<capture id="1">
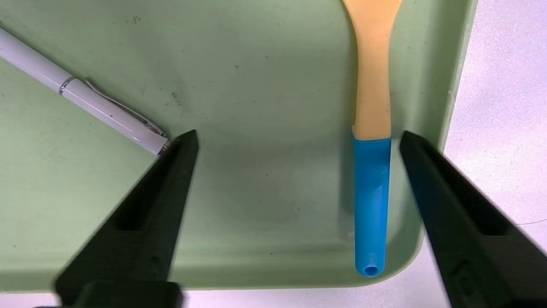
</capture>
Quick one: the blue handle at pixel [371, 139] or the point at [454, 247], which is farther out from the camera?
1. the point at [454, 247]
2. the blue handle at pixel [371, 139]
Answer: 2
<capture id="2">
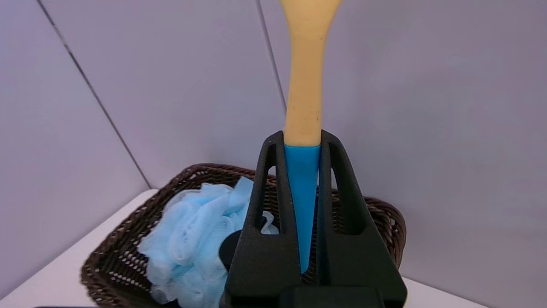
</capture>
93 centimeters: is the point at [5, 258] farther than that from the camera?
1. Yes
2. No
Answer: 2
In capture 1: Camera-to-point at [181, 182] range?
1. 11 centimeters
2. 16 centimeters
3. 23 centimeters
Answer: 1
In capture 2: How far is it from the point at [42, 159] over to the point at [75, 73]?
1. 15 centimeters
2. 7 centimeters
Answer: 1
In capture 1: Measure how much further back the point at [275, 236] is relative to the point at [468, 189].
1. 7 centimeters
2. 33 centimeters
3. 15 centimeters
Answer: 1
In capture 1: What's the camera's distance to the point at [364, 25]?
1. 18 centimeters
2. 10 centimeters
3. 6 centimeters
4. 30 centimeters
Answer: 2
